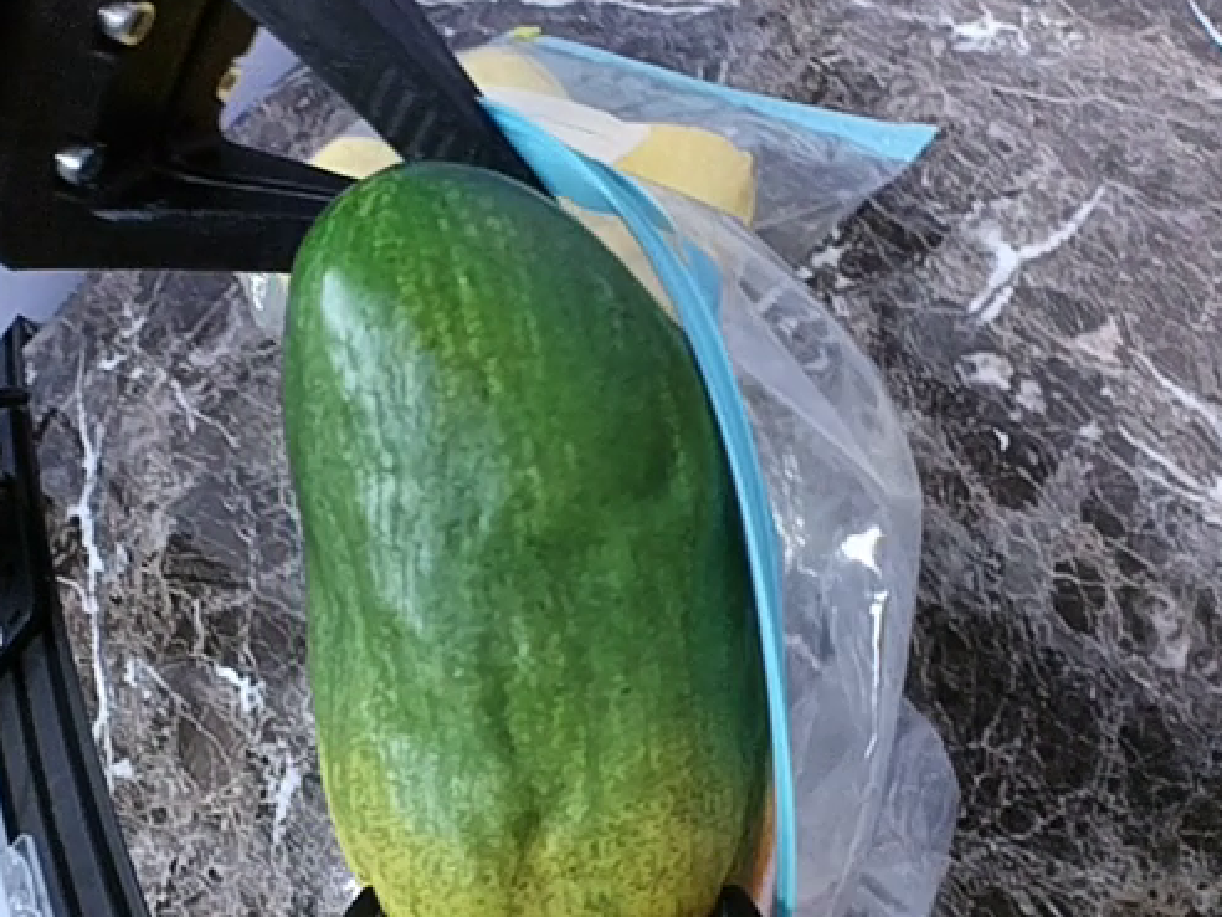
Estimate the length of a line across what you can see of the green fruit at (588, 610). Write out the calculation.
Actual span ≈ 4.5 cm
Edge pixels: (312, 641), (751, 592)
Span in the image = √((751 - 312)² + (641 - 592)²) = 442 px
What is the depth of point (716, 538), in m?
0.08
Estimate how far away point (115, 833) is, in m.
0.29
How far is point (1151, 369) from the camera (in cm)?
19.4
